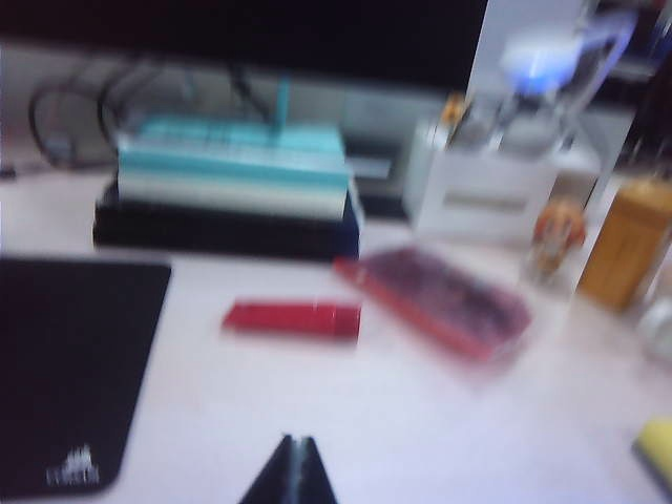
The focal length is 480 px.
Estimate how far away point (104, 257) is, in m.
0.513
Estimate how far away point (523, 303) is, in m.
0.477
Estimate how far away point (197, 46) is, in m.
0.519
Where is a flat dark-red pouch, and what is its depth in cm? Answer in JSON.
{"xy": [441, 302], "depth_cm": 47.3}
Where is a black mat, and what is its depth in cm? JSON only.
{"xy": [68, 368], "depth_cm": 36.6}
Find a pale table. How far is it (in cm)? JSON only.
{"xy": [420, 421], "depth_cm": 37.3}
